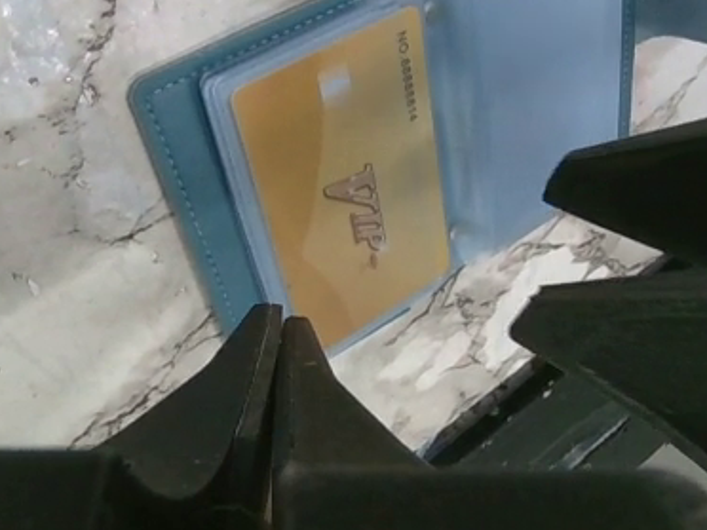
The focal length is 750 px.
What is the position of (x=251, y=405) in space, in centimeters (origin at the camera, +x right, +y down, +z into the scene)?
(-1.3, 1.8, 9.4)

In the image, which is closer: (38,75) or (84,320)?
(38,75)

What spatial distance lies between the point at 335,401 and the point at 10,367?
105 mm

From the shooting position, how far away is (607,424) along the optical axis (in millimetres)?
382

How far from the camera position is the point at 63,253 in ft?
0.535

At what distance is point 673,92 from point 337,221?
0.163 metres

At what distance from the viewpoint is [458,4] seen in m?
0.190

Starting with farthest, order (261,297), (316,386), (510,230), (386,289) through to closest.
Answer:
(510,230)
(386,289)
(261,297)
(316,386)

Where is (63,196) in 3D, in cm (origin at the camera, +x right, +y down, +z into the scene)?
(-6.3, -1.5, 15.7)

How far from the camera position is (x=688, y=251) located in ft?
0.584

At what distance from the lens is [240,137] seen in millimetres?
167

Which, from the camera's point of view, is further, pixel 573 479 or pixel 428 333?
pixel 428 333

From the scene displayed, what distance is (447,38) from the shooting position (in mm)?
193

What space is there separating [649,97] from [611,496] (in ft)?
0.891

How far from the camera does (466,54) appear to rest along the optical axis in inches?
7.84

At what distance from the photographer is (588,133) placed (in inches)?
9.61

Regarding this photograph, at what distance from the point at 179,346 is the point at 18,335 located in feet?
0.142

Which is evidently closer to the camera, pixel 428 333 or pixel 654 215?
pixel 654 215

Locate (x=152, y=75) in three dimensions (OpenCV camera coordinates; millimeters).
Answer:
(-43, -41, 156)

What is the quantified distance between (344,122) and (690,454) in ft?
0.339

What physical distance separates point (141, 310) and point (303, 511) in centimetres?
16.0

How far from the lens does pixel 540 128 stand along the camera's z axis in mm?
229

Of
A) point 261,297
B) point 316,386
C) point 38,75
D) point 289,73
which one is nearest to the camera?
point 316,386
